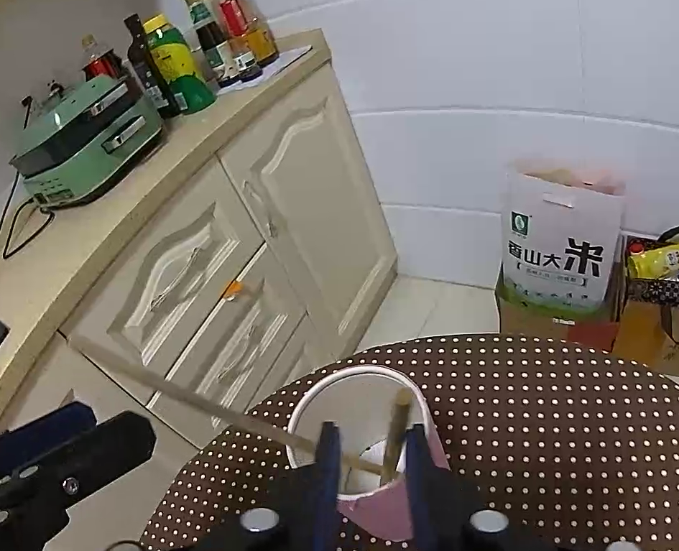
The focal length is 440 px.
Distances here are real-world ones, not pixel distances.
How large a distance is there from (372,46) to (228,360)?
2.406 ft

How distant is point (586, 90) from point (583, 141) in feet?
0.39

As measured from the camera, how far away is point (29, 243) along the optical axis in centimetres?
74.8

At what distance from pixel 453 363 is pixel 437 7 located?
29.04 inches

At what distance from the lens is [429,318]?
130.2 cm

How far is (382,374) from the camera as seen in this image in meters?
0.24

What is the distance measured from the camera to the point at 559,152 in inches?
33.65

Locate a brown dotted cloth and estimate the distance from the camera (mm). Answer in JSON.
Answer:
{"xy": [623, 506], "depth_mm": 225}

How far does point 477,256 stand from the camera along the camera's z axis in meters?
1.21

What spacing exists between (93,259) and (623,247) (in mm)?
1065

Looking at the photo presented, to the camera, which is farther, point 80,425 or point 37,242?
point 37,242

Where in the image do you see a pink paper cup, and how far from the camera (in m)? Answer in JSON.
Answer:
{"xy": [382, 513], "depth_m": 0.216}

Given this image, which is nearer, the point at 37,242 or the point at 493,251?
the point at 37,242

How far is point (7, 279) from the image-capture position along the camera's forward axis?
2.217 ft

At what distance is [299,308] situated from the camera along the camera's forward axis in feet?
3.33

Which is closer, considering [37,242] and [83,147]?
[83,147]

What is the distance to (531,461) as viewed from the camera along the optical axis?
0.899 feet

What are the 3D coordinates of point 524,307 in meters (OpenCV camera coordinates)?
(0.442, 0.069, 0.996)

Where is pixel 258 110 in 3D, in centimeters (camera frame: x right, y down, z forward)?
(-15.9, -32.2, 81.2)
